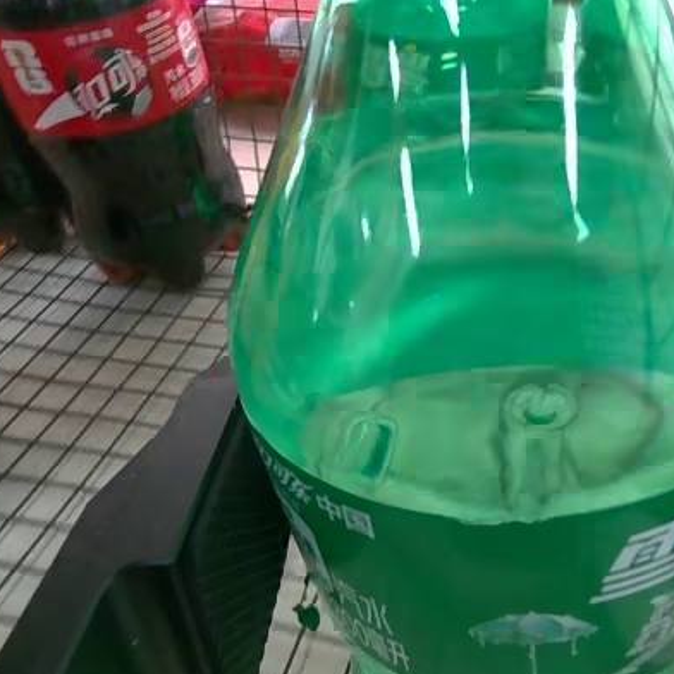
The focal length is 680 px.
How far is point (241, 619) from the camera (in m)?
0.068
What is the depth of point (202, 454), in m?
0.067
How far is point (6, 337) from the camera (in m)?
0.276
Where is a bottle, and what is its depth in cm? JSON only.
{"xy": [74, 0], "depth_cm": 20.8}
